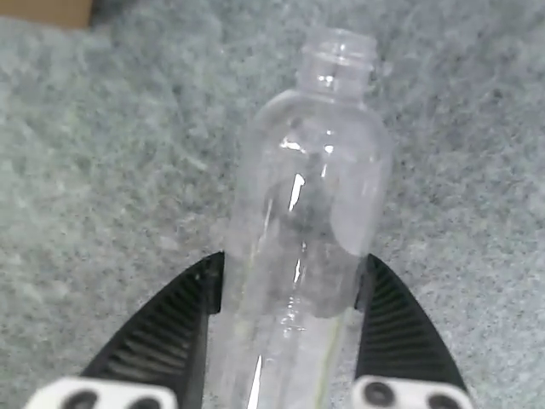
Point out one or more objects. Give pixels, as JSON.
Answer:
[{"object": "clear bottle", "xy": [303, 212]}]

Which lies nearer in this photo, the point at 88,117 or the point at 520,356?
the point at 88,117

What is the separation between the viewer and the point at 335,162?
12.2 centimetres

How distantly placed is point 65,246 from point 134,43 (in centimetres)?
7.2

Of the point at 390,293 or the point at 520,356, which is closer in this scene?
the point at 390,293

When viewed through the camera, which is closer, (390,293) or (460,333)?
(390,293)

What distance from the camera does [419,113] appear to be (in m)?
0.128

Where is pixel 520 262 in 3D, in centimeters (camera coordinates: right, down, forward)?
(9.4, 2.3, 15.1)

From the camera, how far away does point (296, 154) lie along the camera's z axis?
122 mm

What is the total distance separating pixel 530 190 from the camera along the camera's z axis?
14.1 cm

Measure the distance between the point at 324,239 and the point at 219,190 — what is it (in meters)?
0.040

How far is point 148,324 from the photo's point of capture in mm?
95

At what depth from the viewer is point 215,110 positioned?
4.84 inches

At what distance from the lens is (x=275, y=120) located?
11.9cm

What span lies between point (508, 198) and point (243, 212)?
3.83 inches

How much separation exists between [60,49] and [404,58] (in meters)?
0.104

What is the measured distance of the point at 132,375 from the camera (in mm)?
80

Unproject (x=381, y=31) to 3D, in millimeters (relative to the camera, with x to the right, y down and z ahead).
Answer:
(31, -54, 119)
